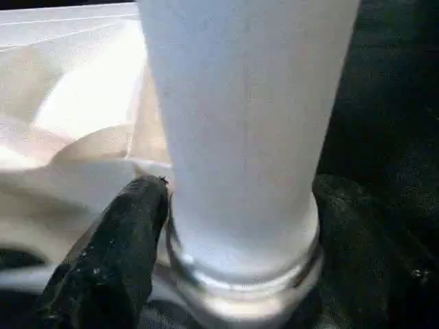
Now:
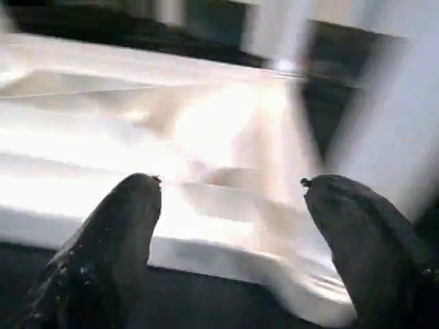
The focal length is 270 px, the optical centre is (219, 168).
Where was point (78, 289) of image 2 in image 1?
on the gripper
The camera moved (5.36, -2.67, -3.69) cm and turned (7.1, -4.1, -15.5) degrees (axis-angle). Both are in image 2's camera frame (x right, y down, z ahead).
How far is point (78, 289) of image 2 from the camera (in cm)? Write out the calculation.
In image 1: it moves with the camera, so can't triangulate
Estimated depth ≈ 5.6 cm
